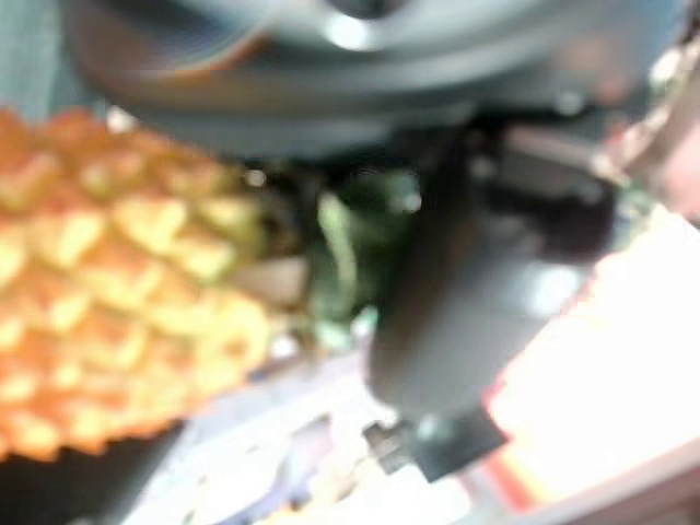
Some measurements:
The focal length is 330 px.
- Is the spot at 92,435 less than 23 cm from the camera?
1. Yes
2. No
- 1.
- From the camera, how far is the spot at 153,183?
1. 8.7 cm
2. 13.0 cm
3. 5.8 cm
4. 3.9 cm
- 1.
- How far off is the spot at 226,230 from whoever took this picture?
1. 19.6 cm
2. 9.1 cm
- 2.
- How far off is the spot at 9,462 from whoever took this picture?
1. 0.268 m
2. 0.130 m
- 2.
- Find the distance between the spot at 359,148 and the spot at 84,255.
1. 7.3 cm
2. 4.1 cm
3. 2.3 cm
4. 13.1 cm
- 1.
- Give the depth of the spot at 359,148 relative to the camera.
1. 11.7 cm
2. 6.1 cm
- 2.
